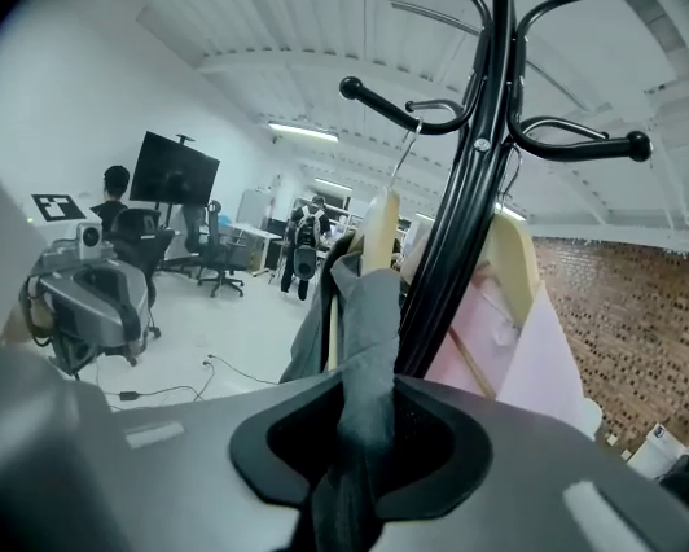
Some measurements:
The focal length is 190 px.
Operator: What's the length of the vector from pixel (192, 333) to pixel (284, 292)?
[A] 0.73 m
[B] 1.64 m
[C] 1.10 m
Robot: [B]
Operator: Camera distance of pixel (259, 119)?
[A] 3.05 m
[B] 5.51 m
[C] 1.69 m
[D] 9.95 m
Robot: [A]
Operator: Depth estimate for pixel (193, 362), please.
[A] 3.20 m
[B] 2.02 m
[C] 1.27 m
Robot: [C]
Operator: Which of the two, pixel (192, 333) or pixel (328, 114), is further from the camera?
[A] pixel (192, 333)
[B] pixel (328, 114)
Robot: [B]
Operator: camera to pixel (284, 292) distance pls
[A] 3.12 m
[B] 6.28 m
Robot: [A]
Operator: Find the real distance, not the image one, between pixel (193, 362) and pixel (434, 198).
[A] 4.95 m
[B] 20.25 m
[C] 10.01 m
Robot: [A]
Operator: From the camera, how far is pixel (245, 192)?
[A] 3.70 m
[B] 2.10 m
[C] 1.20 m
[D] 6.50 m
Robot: [A]
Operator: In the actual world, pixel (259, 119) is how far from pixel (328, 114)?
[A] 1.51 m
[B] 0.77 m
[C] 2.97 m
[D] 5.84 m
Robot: [A]
